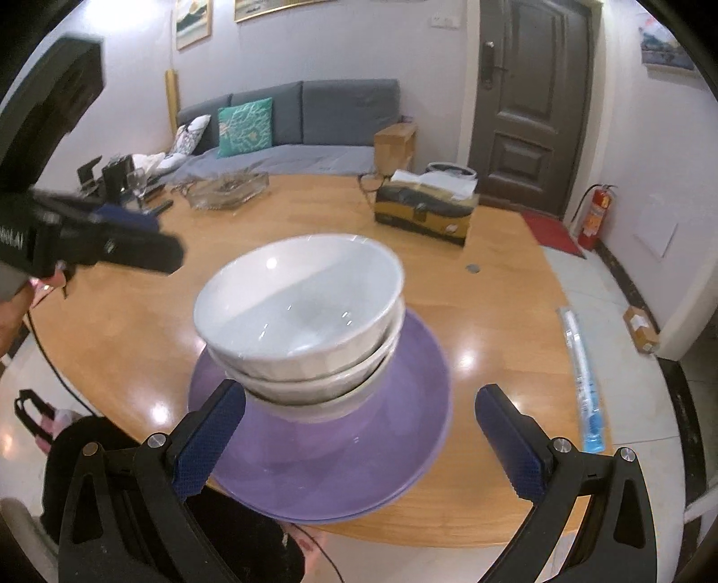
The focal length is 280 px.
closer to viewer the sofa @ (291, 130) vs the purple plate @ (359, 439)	the purple plate
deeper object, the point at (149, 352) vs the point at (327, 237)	the point at (149, 352)
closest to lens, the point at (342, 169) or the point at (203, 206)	the point at (203, 206)
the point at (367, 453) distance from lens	17.7 centimeters
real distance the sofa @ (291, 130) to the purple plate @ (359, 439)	185.1 centimeters
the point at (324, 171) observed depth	110.5 centimeters
